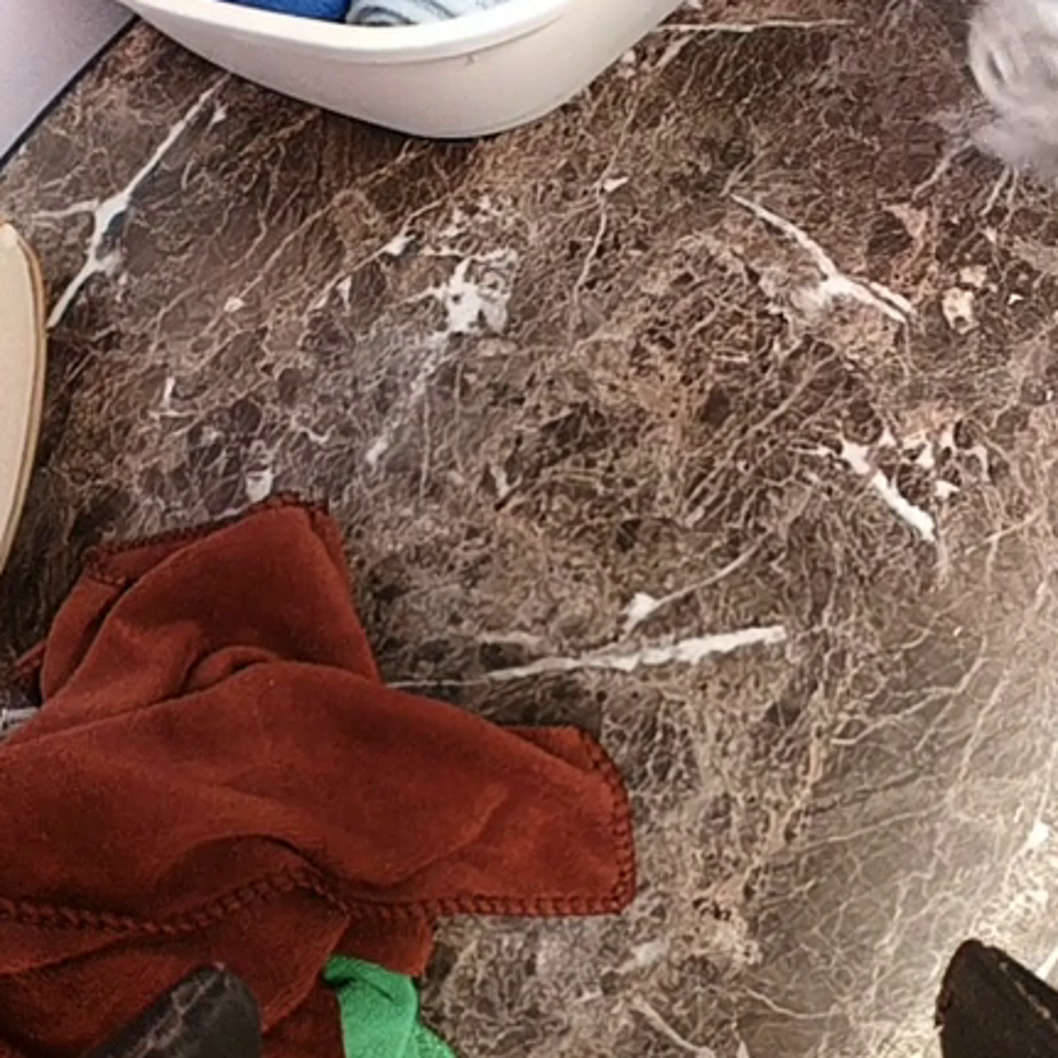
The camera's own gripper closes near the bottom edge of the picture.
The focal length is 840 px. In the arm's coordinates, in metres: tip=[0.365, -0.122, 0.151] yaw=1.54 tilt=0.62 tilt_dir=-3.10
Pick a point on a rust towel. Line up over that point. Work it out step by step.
Rust towel: at (222, 794)
Spot straight below the gripper: (622, 863)
Gap right in the picture ≈ -0.089 m
Gap up in the picture ≈ 0.021 m
Picture right, in the arm's axes = (cos(yaw), sin(yaw)) = (cos(1.54), sin(1.54)) = (0.031, 1.000)
Picture up, in the arm's axes = (-sin(yaw), cos(yaw)) = (-1.000, 0.031)
Move = gap right × picture right + gap up × picture up = -0.089 × (0.031, 1.000) + 0.021 × (-1.000, 0.031) = (-0.024, -0.088) m
Target = tip + move = (0.365, -0.122) + (-0.024, -0.088) = (0.341, -0.210) m
Length of the move = √((-0.024)² + (-0.088)²) = 0.091 m
Lined up before the move (within 0.02 m)? 0.091 ≥ 0.02, so no
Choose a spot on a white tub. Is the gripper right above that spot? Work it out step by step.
White tub: at (484, 74)
Spot straight below the gripper: (622, 863)
Gap right in the picture ≈ -0.033 m
Gap up in the picture ≈ 0.218 m
Picture right, in the arm's axes = (cos(yaw), sin(yaw)) = (cos(1.54), sin(1.54)) = (0.031, 1.000)
Picture up, in the arm's axes = (-sin(yaw), cos(yaw)) = (-1.000, 0.031)
Move = gap right × picture right + gap up × picture up = -0.033 × (0.031, 1.000) + 0.218 × (-1.000, 0.031) = (-0.219, -0.026) m
Target = tip + move = (0.365, -0.122) + (-0.219, -0.026) = (0.146, -0.148) m
Length of the move = √((-0.219)² + (-0.026)²) = 0.221 m
Lined up (within 0.02 m)? 0.221 ≥ 0.02, so no
